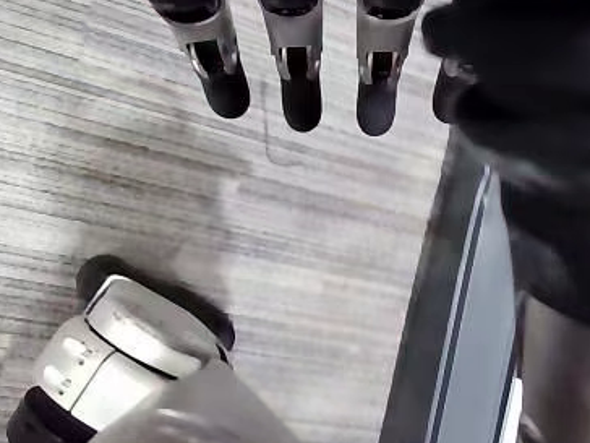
Operator: dist pixel column 561, row 171 to pixel column 104, row 43 in centimetres?
Robot: about 60.5 centimetres
Operator: Quick one: depth of pixel column 274, row 438 in centimetres?
Robot: about 21.6 centimetres
Operator: i need the depth for pixel column 44, row 15
[centimetres]
Robot: about 57.4 centimetres
Operator: Which one is less deep in the scene, pixel column 561, row 171 or pixel column 76, row 150?
Robot: pixel column 561, row 171
Operator: Pixel column 44, row 15 to pixel column 195, row 299, how far in centimetres?
Robot: about 34.4 centimetres
